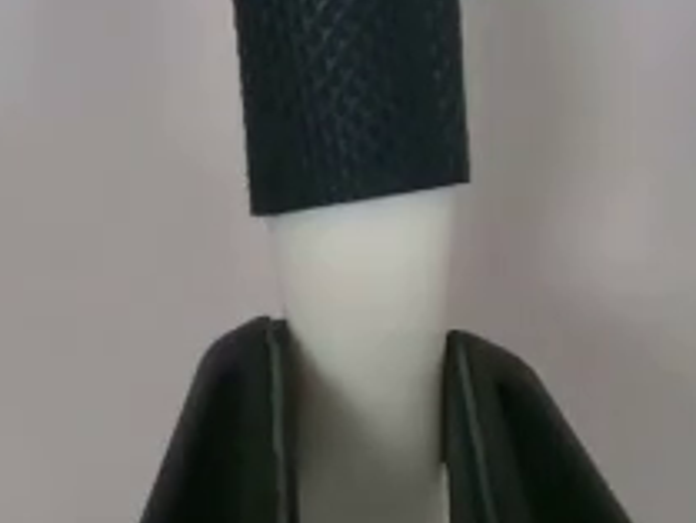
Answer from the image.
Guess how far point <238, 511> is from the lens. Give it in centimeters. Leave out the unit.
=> 9.6
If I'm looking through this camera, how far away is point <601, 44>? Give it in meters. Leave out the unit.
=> 0.196
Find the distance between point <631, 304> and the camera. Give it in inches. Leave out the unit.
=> 8.3
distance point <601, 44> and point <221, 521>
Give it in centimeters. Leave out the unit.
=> 12.9
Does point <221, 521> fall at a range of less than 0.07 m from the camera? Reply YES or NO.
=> NO
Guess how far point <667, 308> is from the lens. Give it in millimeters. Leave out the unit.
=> 212
